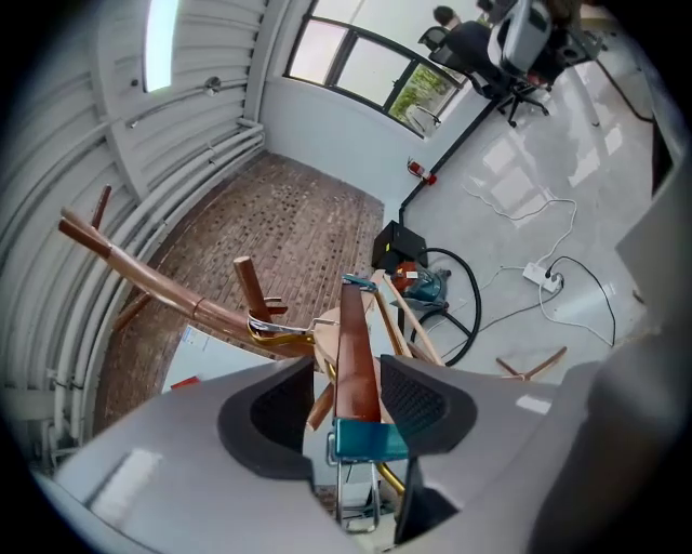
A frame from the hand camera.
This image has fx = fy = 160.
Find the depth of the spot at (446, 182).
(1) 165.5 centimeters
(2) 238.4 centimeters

1

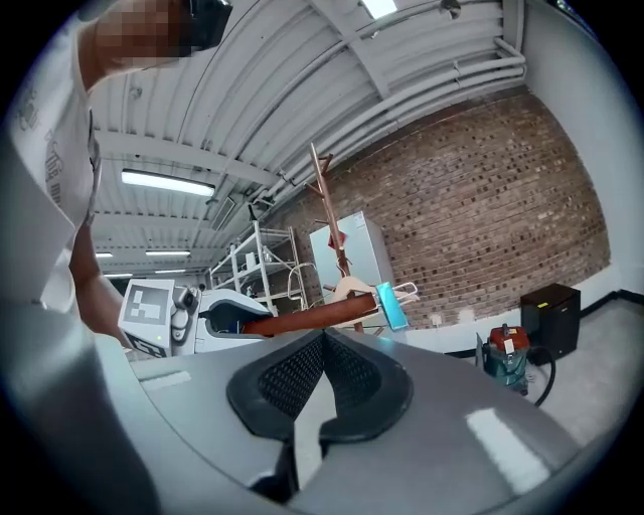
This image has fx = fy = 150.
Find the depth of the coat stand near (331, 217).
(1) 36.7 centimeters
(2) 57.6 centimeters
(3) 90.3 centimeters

2

